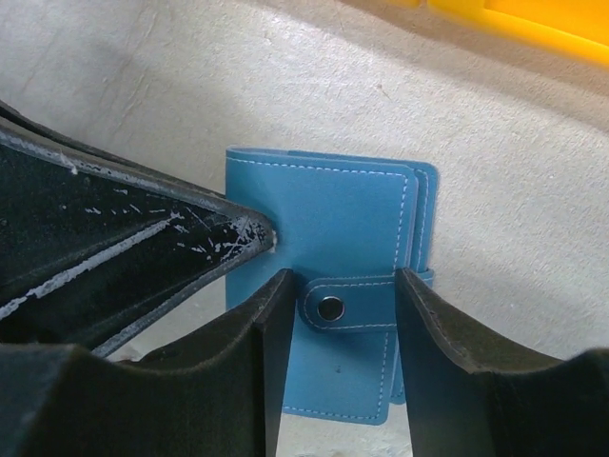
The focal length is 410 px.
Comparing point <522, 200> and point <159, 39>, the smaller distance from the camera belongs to point <522, 200>.
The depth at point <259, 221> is 14.2 centimeters.
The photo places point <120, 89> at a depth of 18.2 centimeters.
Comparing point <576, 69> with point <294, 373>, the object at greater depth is point <294, 373>.
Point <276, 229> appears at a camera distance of 15.3 centimeters.
